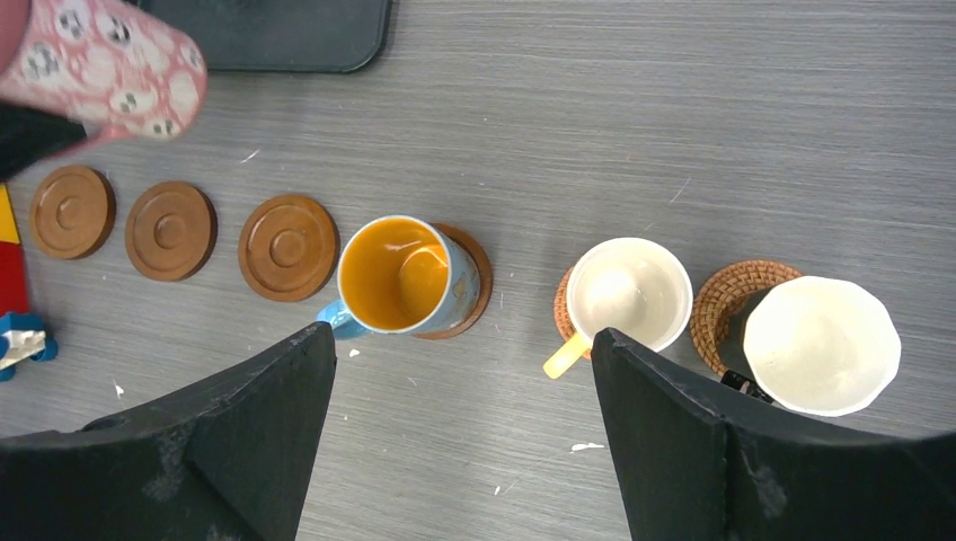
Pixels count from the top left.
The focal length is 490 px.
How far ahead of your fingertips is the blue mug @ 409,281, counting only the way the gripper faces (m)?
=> 0.207 meters
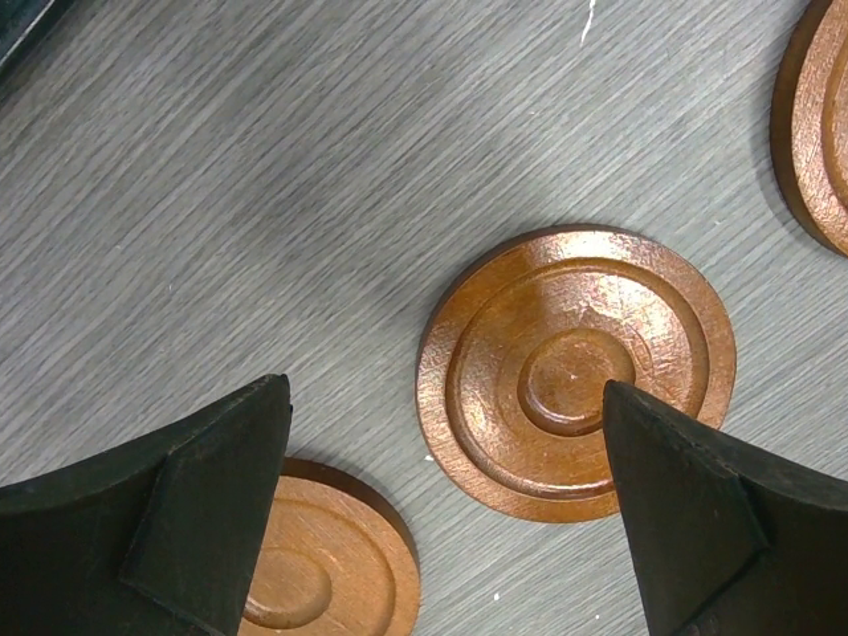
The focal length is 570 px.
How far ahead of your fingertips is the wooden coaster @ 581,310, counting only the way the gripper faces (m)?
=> 0.041 meters
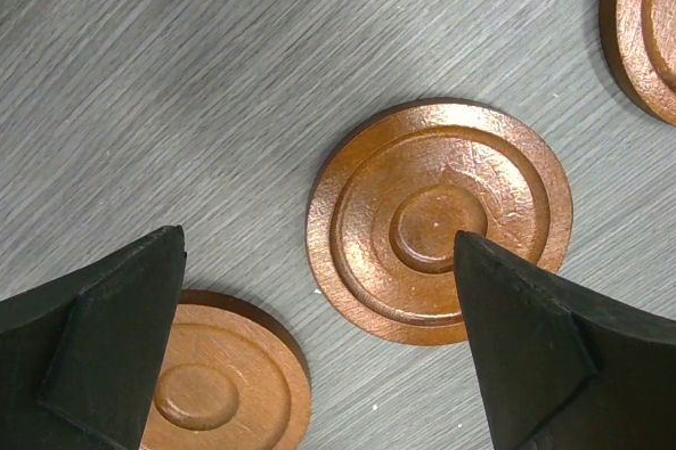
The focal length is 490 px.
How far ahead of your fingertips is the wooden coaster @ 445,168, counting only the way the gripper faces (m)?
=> 0.047 meters
